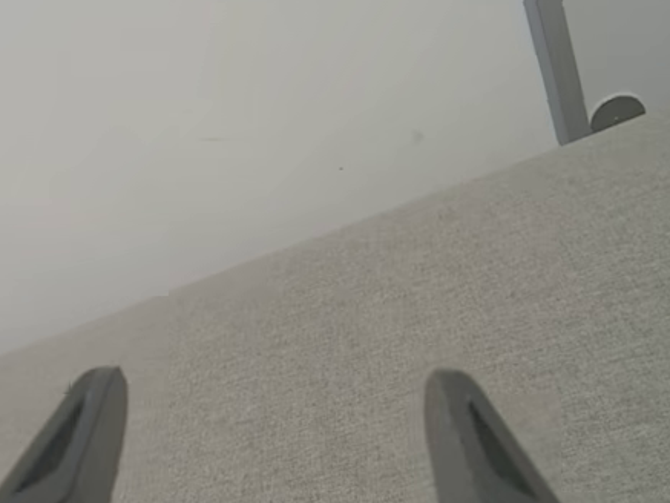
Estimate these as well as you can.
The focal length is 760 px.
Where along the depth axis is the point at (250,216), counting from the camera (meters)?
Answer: 0.632 m.
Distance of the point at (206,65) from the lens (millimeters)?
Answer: 565 mm.
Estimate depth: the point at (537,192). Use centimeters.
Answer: 37.3 cm.
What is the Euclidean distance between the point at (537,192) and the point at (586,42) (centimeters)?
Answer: 29.3 cm.
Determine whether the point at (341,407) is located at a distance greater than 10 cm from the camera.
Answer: Yes.
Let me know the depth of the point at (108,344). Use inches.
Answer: 16.1 in.
